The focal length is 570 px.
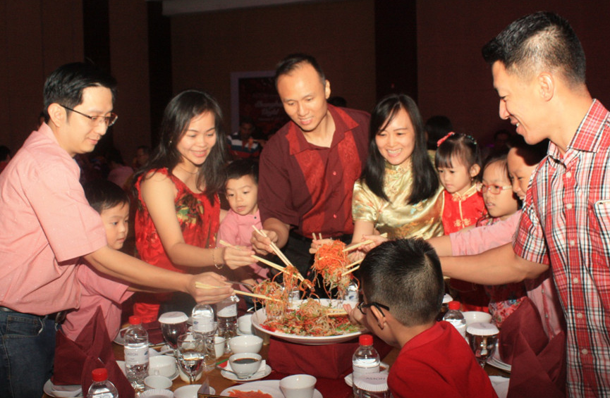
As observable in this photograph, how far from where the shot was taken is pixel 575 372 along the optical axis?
166 centimetres

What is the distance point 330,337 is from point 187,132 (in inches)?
53.4

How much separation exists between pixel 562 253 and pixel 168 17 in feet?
34.3

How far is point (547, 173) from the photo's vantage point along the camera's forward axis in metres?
1.68

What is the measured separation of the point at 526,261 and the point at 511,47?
2.35 ft

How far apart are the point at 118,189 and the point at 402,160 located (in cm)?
132

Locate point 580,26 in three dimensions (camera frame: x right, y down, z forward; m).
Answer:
(3.99, -2.50, 8.22)

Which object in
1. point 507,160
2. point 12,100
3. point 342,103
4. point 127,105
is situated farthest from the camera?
point 127,105

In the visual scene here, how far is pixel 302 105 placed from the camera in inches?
108

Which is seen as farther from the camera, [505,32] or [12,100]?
[12,100]

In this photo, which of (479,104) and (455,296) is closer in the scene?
(455,296)

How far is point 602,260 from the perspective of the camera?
1.53m

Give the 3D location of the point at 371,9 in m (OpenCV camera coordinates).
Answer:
(1.07, -3.07, 9.20)

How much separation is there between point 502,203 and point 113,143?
27.6ft

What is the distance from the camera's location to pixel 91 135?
1.95m

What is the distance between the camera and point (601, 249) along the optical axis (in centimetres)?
152

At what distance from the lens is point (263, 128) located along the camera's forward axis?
1024cm

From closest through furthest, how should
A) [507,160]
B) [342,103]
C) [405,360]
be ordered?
[405,360] → [507,160] → [342,103]

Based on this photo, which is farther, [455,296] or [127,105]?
[127,105]

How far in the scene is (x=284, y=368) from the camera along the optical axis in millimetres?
1822

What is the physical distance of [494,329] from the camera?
185 centimetres

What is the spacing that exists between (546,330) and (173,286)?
1.34m

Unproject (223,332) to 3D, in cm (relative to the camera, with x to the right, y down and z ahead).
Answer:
(-32, 52, 219)
